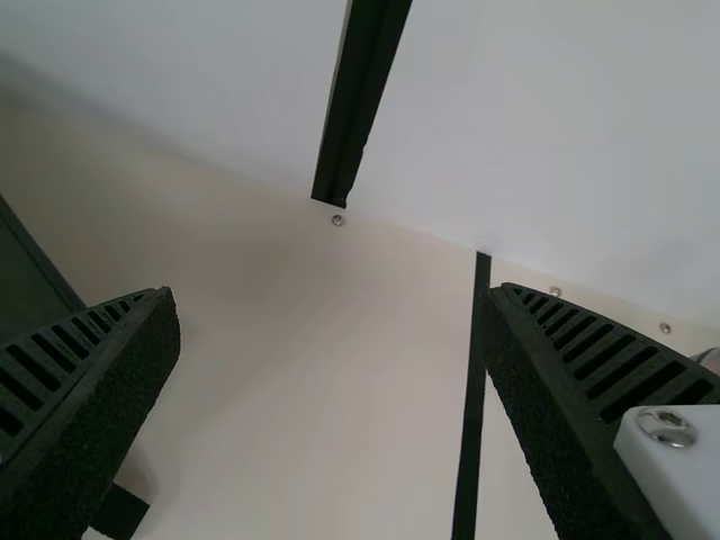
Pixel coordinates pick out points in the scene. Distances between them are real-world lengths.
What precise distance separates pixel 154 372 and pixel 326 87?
0.320 m

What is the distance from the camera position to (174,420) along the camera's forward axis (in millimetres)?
340

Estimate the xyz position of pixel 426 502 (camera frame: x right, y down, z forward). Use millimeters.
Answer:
(53, 187, 352)

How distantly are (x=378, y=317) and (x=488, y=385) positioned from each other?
0.122 m

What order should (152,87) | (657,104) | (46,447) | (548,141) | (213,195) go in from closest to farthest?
(46,447) → (657,104) → (548,141) → (152,87) → (213,195)

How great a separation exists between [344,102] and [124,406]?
13.21 inches

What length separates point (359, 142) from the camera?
40.6cm

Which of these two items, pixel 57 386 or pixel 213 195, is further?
pixel 213 195

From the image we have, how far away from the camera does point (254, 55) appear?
356 millimetres

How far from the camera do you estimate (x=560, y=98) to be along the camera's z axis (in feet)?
1.090

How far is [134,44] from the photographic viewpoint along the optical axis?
0.370 metres

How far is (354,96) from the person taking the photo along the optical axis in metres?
0.367

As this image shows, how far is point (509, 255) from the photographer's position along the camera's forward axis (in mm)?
493

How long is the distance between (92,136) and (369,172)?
0.958 feet

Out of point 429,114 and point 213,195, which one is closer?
point 429,114

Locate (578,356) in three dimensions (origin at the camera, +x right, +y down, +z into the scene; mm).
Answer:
(41, 16, 82)

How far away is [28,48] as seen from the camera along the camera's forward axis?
15.56 inches

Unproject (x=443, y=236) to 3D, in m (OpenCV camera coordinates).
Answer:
(0.092, -0.036, 0.491)

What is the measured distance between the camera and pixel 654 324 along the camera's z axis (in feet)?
1.661

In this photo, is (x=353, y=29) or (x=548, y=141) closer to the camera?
(x=353, y=29)

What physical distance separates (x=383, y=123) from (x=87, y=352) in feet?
1.112

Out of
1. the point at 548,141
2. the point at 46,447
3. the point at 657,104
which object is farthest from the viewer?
the point at 548,141

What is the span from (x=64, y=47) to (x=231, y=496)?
1.328ft
